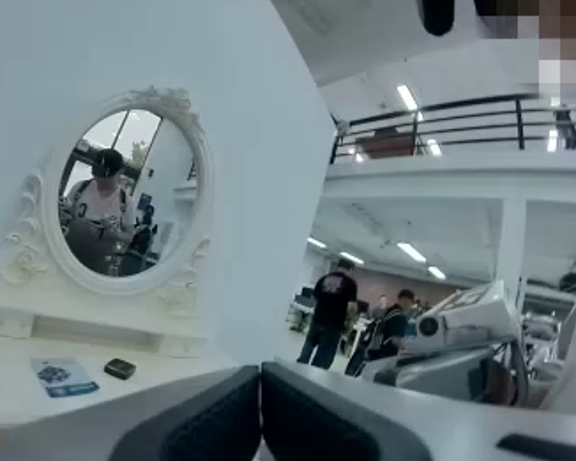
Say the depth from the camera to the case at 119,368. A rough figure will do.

0.5 m.

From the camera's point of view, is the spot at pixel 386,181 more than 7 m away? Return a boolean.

False

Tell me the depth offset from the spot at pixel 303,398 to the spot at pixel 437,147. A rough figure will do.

3.3 m.

